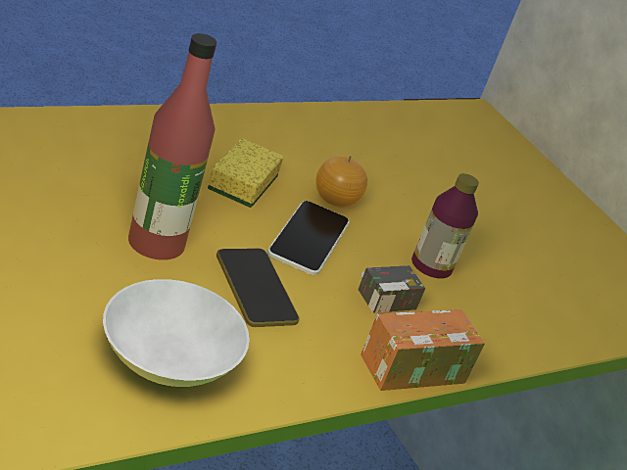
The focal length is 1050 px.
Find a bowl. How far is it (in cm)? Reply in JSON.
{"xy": [175, 332], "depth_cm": 124.9}
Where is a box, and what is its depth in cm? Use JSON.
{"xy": [391, 289], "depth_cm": 137.6}
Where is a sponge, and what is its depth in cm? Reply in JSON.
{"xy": [245, 172], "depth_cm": 151.0}
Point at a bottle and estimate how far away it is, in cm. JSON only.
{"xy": [447, 229], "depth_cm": 144.8}
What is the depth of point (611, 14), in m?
1.74
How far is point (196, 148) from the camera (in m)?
1.27
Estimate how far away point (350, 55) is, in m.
3.93
